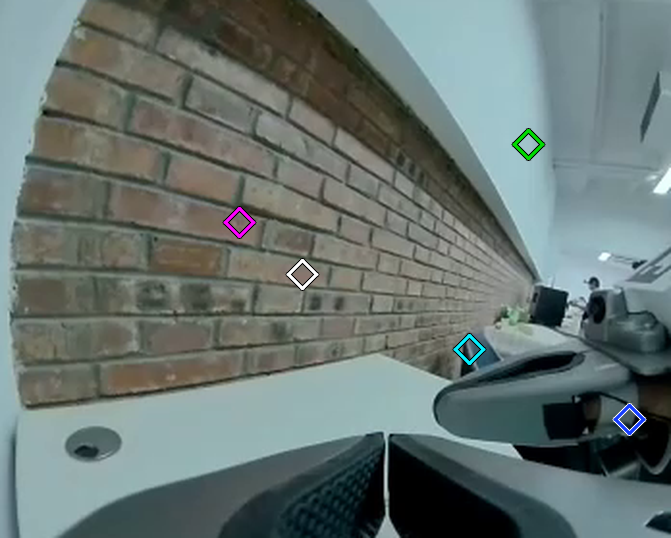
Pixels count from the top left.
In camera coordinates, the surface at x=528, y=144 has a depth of 1.549 metres.
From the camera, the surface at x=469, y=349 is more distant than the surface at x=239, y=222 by 0.610 metres.
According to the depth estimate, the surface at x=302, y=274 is 0.609 metres from the camera.
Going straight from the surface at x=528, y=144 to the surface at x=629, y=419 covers 2.033 metres.
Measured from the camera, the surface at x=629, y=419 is 0.084 metres away.
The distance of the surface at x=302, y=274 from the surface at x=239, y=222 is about 0.173 metres.
